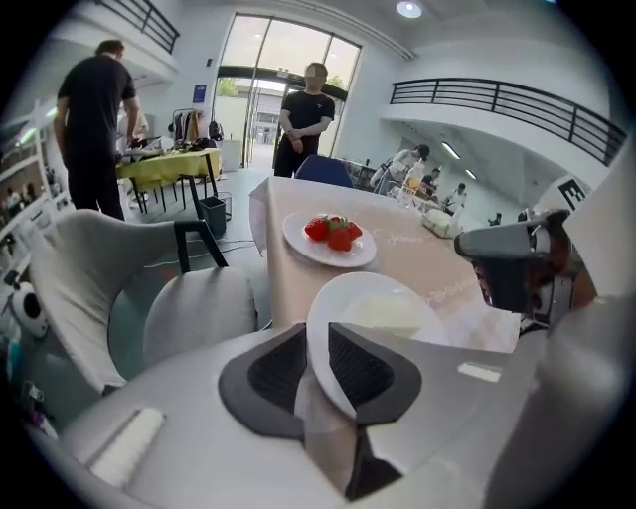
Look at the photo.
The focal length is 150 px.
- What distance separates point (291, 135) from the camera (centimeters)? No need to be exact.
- 102 cm
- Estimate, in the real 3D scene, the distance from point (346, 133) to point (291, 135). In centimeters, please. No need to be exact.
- 371 cm
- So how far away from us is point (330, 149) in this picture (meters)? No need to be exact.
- 3.93 m
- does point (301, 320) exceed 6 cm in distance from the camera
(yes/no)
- yes
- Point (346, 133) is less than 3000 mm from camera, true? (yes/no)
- no
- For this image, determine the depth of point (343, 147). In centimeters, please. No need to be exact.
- 384 cm
